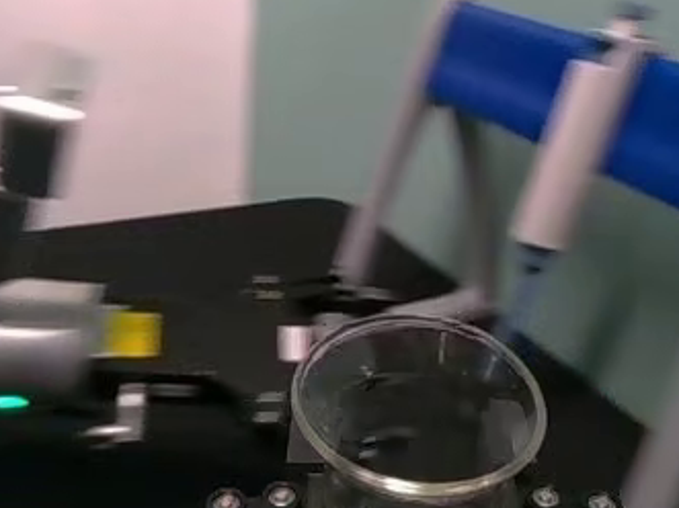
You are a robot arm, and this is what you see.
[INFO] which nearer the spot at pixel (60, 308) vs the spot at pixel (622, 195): the spot at pixel (60, 308)
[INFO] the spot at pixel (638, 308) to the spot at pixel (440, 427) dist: 434 mm
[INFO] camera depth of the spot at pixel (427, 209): 783 mm
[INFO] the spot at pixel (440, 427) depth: 179 mm
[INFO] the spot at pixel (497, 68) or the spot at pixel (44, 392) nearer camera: the spot at pixel (44, 392)
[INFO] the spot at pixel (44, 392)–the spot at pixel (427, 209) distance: 480 mm
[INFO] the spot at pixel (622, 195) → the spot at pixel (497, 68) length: 140 mm
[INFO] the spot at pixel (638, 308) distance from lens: 569 mm
